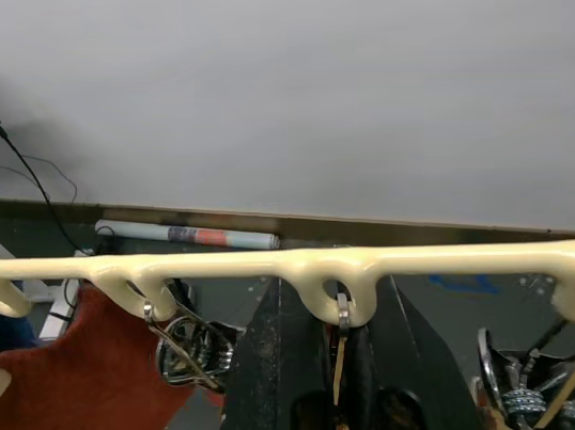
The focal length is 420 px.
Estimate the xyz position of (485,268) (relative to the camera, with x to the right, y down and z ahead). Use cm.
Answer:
(3.0, 0.8, 6.4)

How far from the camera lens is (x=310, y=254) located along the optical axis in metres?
0.071

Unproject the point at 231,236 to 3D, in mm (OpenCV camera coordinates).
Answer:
(-144, 55, 1082)

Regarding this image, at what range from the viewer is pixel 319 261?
69mm

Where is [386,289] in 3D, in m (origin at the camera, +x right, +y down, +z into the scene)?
(0.019, 0.014, 0.078)

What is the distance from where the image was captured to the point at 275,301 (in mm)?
75

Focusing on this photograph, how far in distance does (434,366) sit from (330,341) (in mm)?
19

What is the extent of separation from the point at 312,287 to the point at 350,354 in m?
0.014

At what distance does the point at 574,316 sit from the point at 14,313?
0.113m

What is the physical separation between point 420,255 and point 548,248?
0.063 ft

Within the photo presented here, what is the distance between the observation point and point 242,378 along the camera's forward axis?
64 millimetres

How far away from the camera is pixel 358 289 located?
0.069 metres

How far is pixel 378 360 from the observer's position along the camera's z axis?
64mm

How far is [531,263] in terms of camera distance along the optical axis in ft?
0.205

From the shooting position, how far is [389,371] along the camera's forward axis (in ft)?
0.206

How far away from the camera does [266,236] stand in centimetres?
106.6
